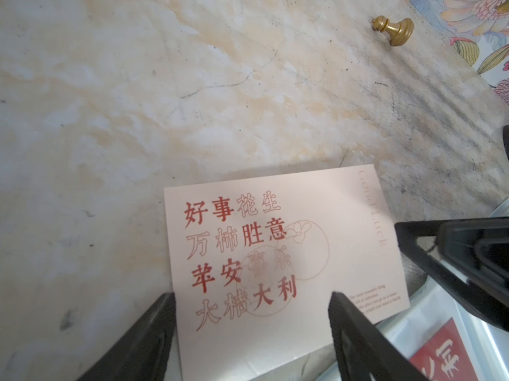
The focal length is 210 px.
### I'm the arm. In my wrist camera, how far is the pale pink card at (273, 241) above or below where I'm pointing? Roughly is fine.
Up: 8 mm.

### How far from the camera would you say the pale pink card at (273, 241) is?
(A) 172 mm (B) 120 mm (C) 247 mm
B

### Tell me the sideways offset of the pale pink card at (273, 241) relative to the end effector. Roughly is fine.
Right: 10 mm.

